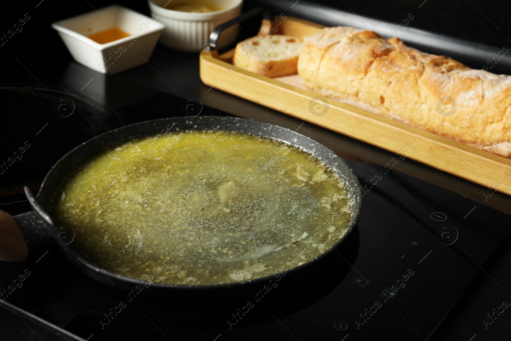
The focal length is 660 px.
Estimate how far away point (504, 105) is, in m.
0.605
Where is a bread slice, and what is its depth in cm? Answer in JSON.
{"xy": [269, 54], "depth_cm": 73.7}
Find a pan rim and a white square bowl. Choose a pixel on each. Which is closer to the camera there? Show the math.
Pan rim: at (90, 266), depth: about 46.4 cm
White square bowl: at (111, 49), depth: about 71.9 cm
Depths: 46.4 < 71.9
Closer to the camera: pan rim
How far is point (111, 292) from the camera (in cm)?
48.2
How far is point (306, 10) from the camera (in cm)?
83.2
